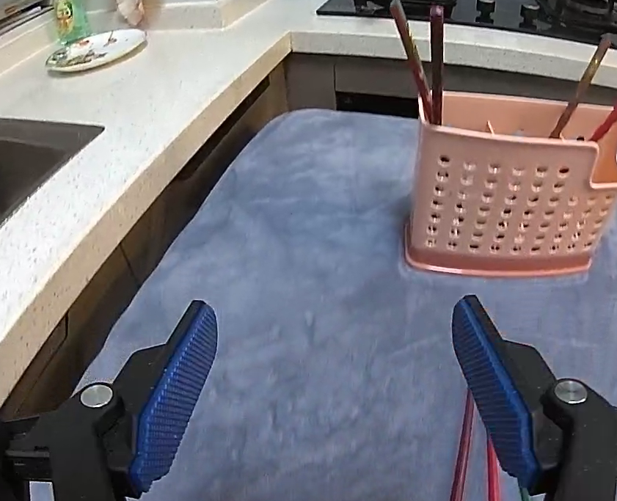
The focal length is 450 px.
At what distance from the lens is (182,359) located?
0.097 metres

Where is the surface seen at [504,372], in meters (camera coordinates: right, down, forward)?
(0.040, 0.027, 0.085)

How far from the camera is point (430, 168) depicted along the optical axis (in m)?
0.326

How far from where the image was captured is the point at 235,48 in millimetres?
681

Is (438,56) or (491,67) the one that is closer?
(438,56)

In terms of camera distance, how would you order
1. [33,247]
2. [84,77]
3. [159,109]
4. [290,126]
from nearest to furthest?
[33,247] < [159,109] < [290,126] < [84,77]

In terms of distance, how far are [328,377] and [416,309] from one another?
0.095 meters

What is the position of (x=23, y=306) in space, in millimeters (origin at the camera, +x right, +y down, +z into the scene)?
(-227, 52, 308)

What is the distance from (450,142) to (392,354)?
164 mm

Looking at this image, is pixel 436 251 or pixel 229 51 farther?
pixel 229 51

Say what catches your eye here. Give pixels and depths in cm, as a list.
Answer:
- green soap bottle (67, 3): 75.5 cm
- plate (100, 50): 72.3 cm
- pink perforated caddy (514, 208): 33.0 cm
- blue-grey cloth (316, 260): 41.4 cm

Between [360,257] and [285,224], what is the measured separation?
0.284 feet

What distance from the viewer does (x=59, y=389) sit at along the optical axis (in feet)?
1.148

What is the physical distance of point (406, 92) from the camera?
0.765 m

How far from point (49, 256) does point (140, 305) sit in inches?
3.64

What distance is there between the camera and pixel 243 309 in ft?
1.236

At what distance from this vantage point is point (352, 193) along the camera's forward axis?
48.0cm

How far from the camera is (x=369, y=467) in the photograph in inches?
10.85
